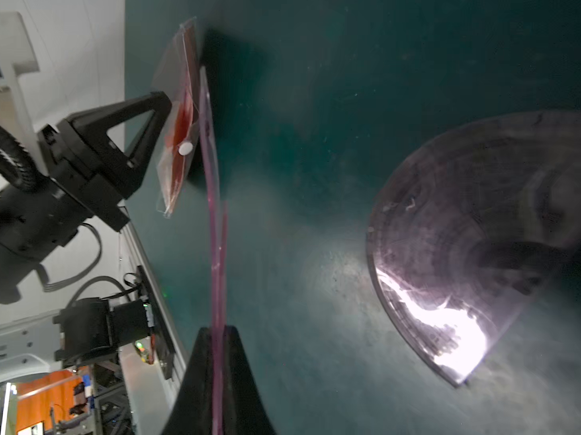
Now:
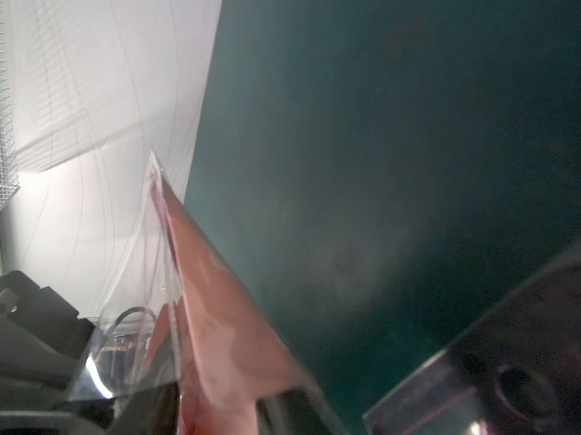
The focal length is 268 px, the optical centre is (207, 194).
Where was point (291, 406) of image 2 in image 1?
on the gripper
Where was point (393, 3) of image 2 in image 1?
out of view
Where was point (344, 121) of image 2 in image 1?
[229, 18]
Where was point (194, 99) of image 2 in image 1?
[119, 65]
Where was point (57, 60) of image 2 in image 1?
out of view
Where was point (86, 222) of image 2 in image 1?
hidden
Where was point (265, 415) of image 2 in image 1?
on the gripper
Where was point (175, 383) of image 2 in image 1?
moved
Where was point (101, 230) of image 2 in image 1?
hidden
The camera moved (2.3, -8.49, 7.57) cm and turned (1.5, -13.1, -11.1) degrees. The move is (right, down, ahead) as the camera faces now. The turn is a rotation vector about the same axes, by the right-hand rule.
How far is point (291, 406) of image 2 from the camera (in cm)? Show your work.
Same point in image 1: it moves with the camera, so can't triangulate
Estimated depth ≈ 6.4 cm
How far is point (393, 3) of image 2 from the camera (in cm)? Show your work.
Same point in image 1: out of view, so can't triangulate
Estimated depth ≈ 11.7 cm
